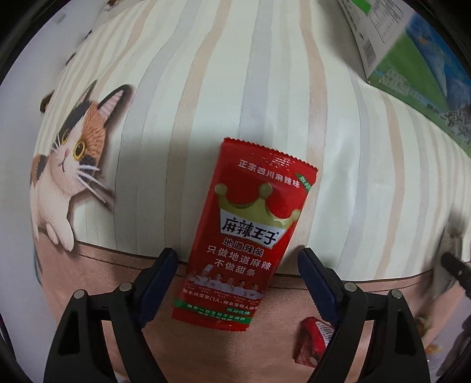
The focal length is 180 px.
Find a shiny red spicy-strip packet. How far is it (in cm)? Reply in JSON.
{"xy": [259, 189], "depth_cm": 8.7}
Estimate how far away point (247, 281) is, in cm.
9.3
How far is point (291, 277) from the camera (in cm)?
10.4
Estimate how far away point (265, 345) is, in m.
0.10
